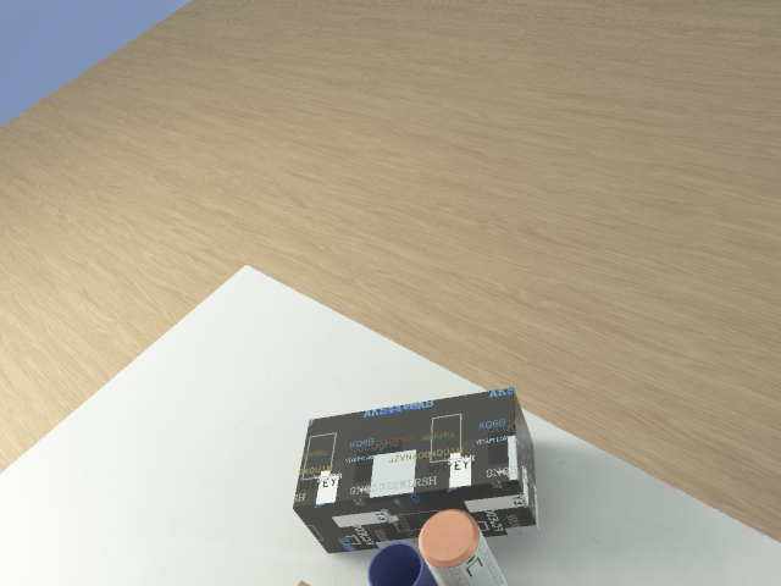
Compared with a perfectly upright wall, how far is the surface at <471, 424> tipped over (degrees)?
90
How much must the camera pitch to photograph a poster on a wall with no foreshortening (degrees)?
39
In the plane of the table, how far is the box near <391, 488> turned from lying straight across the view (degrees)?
5
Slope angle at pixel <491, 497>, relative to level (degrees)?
90
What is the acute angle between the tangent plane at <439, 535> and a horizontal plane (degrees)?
0
